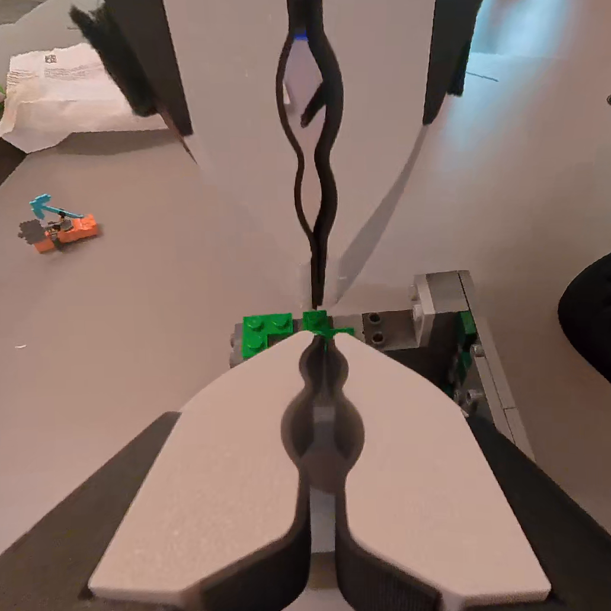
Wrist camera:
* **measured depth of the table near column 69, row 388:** 11.1 inches
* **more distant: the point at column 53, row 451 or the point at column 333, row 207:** the point at column 53, row 451
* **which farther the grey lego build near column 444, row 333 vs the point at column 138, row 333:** the point at column 138, row 333
